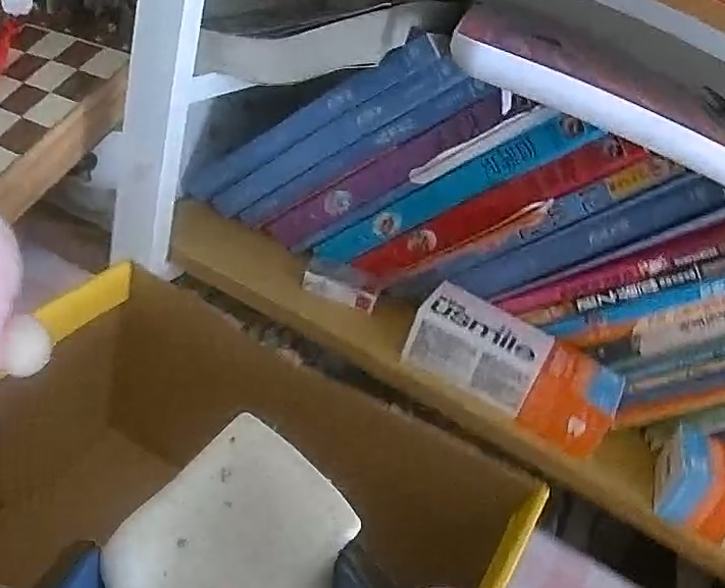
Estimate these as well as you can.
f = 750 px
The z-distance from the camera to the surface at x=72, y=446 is 0.403 m.
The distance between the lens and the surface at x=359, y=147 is 0.534 m.
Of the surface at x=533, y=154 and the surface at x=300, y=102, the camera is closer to the surface at x=533, y=154.
